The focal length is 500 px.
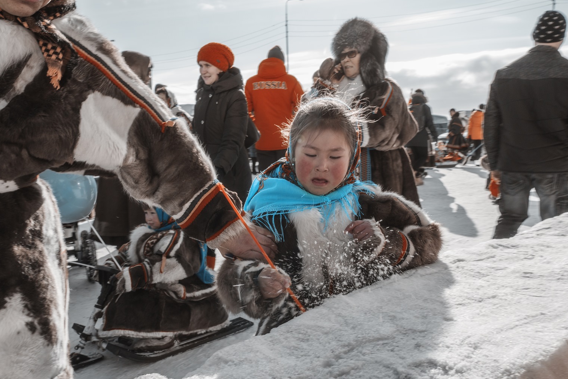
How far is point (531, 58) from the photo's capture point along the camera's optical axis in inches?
136

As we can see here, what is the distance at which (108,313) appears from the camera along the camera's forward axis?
111 inches

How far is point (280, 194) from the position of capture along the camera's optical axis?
5.90ft

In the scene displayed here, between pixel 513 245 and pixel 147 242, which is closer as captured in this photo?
pixel 513 245

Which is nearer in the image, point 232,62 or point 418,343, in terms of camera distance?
point 418,343

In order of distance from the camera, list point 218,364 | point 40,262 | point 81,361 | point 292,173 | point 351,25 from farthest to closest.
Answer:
point 351,25, point 81,361, point 292,173, point 40,262, point 218,364

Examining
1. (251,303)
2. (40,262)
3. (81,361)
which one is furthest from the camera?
(81,361)

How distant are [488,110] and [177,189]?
299 cm

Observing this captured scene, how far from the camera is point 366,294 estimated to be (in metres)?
1.31

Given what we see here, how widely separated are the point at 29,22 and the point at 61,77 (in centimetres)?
12

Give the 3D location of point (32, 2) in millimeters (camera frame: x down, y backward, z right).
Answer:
(-381, -1034, -513)

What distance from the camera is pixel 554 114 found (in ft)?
11.0

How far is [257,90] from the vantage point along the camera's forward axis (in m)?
5.22

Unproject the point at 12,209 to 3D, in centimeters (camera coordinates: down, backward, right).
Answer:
(4, -107, -58)

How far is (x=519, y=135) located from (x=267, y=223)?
8.02ft

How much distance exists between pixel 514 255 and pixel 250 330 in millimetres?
1967

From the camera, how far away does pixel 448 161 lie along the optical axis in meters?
13.4

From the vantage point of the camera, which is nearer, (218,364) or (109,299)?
(218,364)

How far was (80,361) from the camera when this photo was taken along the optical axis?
285 centimetres

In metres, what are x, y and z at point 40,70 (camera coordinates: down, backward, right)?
(-0.25, -1.05, -0.51)

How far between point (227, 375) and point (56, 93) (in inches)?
27.1

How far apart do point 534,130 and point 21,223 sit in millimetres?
3289

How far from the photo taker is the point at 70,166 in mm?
1176
